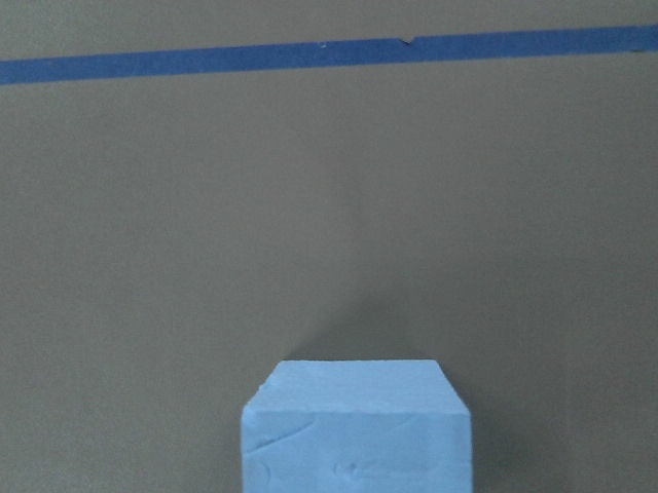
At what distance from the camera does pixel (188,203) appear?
approx. 18.8cm
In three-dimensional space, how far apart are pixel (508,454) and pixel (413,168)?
approx. 11.4cm
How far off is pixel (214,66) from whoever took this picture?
approx. 18.8cm
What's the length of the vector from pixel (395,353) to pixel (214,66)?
approx. 13.3cm
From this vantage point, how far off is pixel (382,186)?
approx. 18.3cm
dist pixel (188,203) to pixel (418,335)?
approx. 10.3cm
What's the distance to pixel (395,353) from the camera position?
approx. 18.3cm
